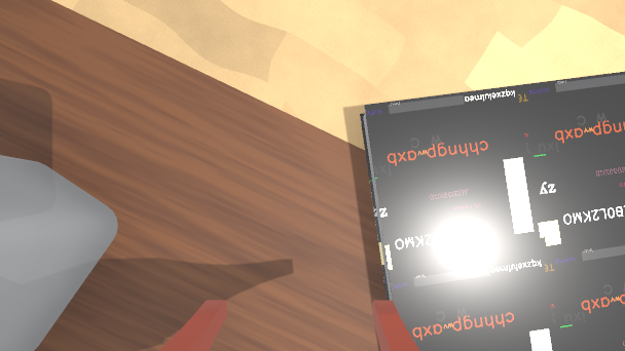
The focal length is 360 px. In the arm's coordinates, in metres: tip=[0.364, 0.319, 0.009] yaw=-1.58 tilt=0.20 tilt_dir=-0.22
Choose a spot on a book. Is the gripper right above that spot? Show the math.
Book: at (527, 252)
Going straight down, the gripper lands at: (304, 274)
Gap right in the image ≈ 0.119 m
Gap up in the image ≈ 0.014 m
Image right, in the arm's axes = (cos(yaw), sin(yaw)) = (cos(-1.58), sin(-1.58)) = (-0.009, -1.000)
Image up, in the arm's axes = (-sin(yaw), cos(yaw)) = (1.000, -0.009)
Move = gap right × image right + gap up × image up = 0.119 × (-0.009, -1.000) + 0.014 × (1.000, -0.009) = (0.013, -0.119) m
Goal = tip + move = (0.364, 0.319) + (0.013, -0.119) = (0.377, 0.200) m
Distance to move = √(0.013² + (-0.119)²) = 0.120 m
Lined up (within 0.02 m)? 0.120 ≥ 0.02, so no
